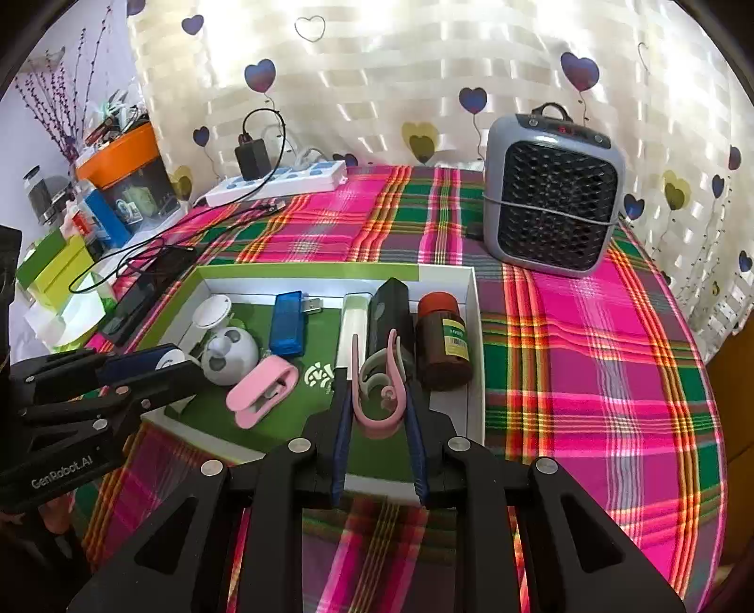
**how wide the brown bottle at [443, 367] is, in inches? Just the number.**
1.1

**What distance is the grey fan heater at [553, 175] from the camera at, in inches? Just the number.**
6.4

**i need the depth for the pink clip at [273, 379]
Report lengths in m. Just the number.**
0.156

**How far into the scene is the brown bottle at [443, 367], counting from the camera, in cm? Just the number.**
14.5

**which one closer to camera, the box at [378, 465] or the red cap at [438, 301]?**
box

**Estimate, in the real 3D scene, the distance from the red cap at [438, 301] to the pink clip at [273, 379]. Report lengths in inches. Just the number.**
4.3

